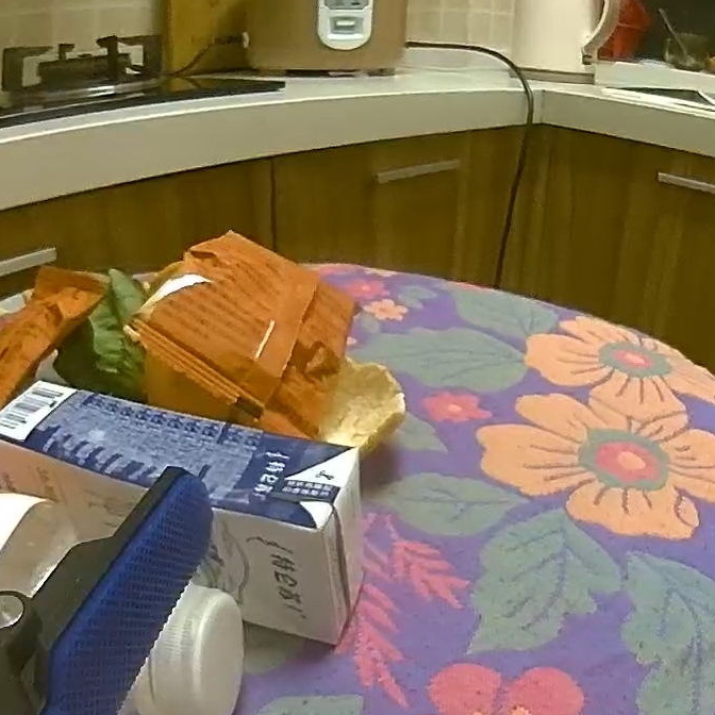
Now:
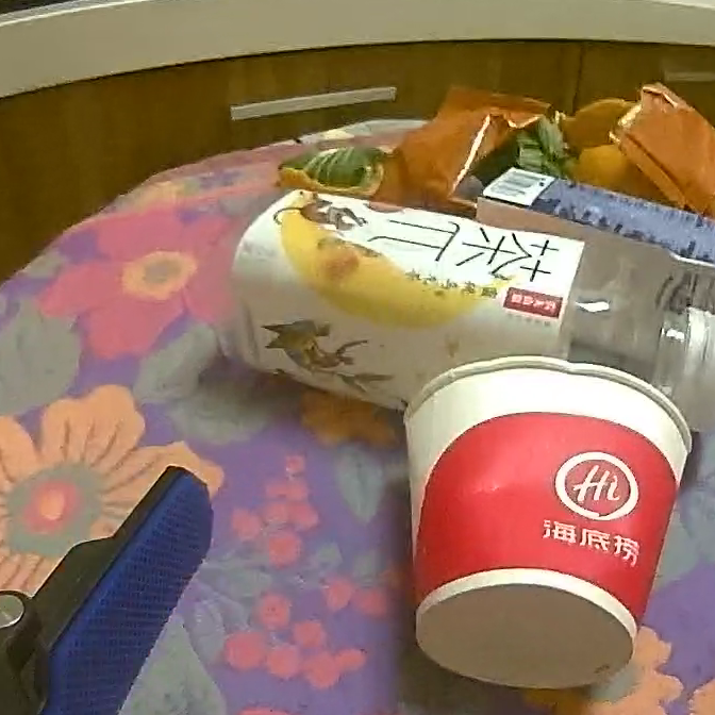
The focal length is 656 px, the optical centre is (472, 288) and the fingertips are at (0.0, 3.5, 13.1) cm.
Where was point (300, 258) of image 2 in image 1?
out of view
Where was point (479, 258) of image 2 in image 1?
out of view
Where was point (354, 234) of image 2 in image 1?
out of view
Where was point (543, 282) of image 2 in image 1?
out of view
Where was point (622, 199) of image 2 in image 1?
[140, 412]
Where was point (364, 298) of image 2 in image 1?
out of view
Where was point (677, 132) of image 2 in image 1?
[226, 304]
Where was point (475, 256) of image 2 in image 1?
out of view
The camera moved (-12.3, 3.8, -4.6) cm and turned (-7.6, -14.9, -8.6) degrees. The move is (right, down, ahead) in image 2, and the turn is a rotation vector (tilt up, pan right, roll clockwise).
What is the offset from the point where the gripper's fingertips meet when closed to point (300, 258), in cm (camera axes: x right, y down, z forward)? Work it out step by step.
Same point in image 1: out of view, so can't triangulate
Depth by eye ≈ 20.6 cm
Right of the camera = (x - centre x) × depth / focal length = (300 - 472) × 20.6 / 656 = -5.4 cm
Down from the camera = (y - centre y) × depth / focal length = (258 - 288) × 20.6 / 656 = -0.9 cm
From the fingertips = (right, down, depth) - fingertips = (-5.4, -0.9, 20.6) - (0.0, 3.5, 13.1) = (-5.4, -4.4, 7.5) cm
Between the fingers? no
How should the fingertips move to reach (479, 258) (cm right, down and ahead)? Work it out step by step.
Same point in image 1: out of view, so can't triangulate
Depth by eye ≈ 20.5 cm
Right of the camera = (x - centre x) × depth / focal length = (479 - 472) × 20.5 / 656 = 0.2 cm
Down from the camera = (y - centre y) × depth / focal length = (258 - 288) × 20.5 / 656 = -0.9 cm
From the fingertips = (right, down, depth) - fingertips = (0.2, -0.9, 20.5) - (0.0, 3.5, 13.1) = (0.2, -4.4, 7.4) cm
Between the fingers? no
